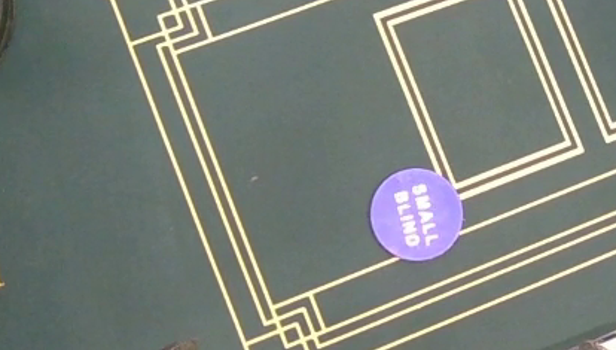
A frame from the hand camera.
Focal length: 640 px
For this image, determine the depth of the spot at pixel 79,175. Write numbers in words. Answer: thirty-four centimetres
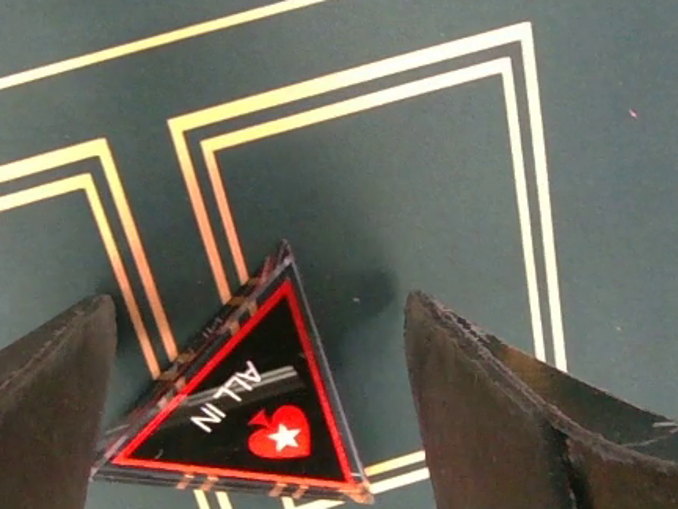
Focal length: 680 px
For this image, determine the depth of the spot at pixel 360,55. Write numbers in words. Answer: fourteen centimetres
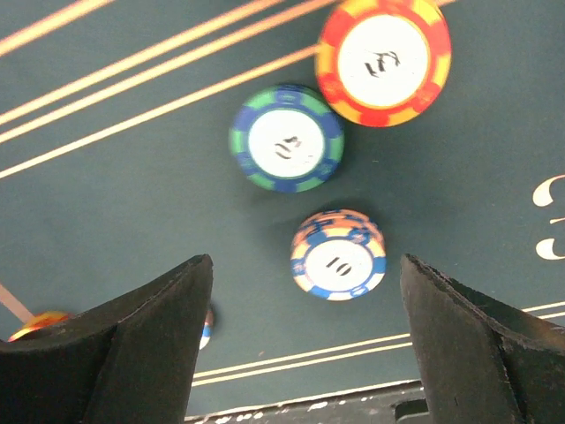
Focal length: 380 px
For this image, determine the depth of the spot at pixel 435,237. Write numbers in words. Answer: seventeen centimetres
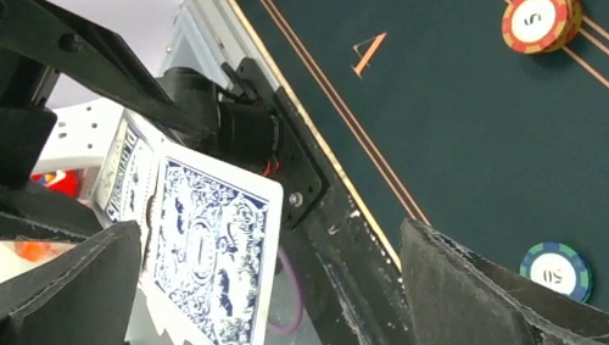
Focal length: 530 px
For this image, determine the depth of the spot at pixel 357,81. Write numbers in words. Answer: forty-seven centimetres
